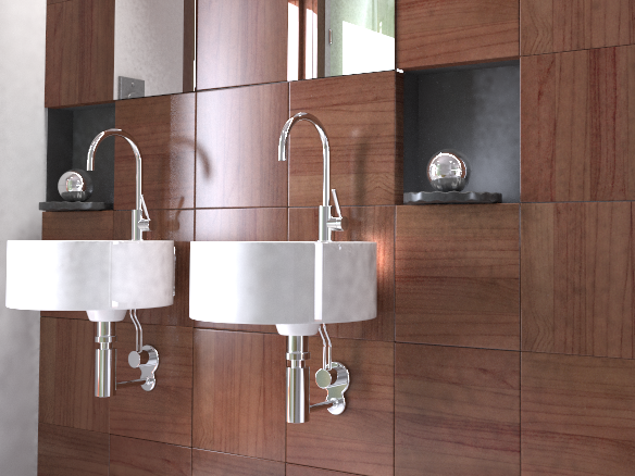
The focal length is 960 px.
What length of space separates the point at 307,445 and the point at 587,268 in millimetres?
843

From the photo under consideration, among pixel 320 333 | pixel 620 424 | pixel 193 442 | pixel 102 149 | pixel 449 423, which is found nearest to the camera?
pixel 620 424

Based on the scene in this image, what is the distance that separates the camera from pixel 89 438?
9.36ft

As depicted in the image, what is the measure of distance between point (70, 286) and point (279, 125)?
0.64m

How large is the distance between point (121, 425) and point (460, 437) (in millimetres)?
1077

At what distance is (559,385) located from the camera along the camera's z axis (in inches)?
78.8

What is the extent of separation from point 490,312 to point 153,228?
3.30 feet

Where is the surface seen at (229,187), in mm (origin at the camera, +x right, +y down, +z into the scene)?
(-229, -133, 2543)

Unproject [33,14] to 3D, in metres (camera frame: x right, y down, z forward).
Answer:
(-0.86, -0.68, 2.95)

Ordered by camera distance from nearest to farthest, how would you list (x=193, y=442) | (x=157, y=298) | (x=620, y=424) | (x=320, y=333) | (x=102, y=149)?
(x=620, y=424) → (x=320, y=333) → (x=157, y=298) → (x=193, y=442) → (x=102, y=149)

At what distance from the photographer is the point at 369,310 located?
208 cm

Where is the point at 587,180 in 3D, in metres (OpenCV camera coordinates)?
(0.56, -0.12, 1.96)

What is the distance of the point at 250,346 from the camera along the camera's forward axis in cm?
250

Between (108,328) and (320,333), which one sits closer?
(320,333)

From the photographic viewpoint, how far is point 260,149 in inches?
97.7

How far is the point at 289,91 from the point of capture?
2426 millimetres

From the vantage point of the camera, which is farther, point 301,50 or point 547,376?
point 301,50

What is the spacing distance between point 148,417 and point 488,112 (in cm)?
126

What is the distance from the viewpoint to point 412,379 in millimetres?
2212

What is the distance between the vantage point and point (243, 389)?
251 centimetres

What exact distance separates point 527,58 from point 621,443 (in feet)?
2.71

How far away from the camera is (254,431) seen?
2.49 meters

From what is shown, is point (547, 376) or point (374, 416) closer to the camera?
point (547, 376)
